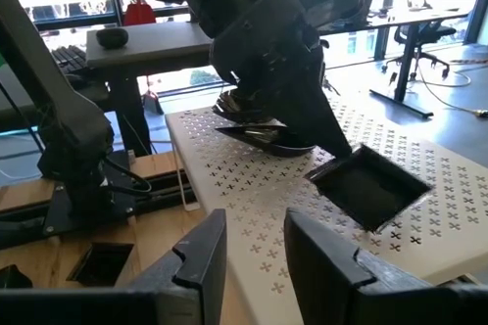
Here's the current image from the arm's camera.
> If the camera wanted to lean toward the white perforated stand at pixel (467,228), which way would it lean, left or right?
Right.
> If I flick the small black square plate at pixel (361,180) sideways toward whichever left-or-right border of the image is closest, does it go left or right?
Right.
